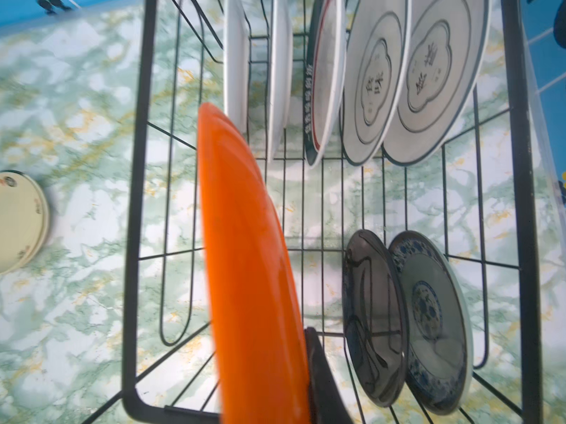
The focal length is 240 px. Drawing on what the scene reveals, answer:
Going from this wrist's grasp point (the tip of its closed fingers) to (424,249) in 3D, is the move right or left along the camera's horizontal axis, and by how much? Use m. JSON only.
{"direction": "right", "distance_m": 0.128}

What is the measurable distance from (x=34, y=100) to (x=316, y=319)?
1.807 feet

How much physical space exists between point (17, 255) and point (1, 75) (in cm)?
28.4

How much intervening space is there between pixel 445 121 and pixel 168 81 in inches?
14.92

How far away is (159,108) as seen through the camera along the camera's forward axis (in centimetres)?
36.6

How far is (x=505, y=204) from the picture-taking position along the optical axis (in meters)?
0.315

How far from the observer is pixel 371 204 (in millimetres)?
327

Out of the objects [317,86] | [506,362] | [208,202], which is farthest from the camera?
[506,362]

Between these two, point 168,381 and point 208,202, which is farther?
point 168,381

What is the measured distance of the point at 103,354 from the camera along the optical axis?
13.60 inches

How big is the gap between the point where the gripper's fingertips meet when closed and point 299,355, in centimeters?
3.3

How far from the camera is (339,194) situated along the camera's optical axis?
13.05 inches

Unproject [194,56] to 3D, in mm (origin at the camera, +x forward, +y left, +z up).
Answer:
(368, 139, 229)

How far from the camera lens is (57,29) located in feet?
1.284

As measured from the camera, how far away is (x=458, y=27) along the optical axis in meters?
0.190

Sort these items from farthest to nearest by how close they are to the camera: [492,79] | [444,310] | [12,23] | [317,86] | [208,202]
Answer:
1. [12,23]
2. [492,79]
3. [317,86]
4. [444,310]
5. [208,202]

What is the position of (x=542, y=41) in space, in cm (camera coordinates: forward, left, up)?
(33.9, -37.5, 23.1)

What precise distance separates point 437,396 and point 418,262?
99 mm

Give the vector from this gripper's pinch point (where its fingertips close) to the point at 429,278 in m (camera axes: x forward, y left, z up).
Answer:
(0.117, -0.130, -0.006)

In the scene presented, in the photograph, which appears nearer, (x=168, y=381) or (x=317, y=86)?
(x=317, y=86)

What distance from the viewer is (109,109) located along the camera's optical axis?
0.373 m

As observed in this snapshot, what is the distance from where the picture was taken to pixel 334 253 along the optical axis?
0.327 metres

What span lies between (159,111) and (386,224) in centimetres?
37.2

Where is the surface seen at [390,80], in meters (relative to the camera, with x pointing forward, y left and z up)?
(0.190, -0.086, 0.099)

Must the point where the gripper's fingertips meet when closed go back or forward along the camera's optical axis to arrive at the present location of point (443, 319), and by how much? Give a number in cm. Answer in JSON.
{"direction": "forward", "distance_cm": 10.4}

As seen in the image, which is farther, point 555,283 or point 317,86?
point 555,283

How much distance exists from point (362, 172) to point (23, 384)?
56.9cm
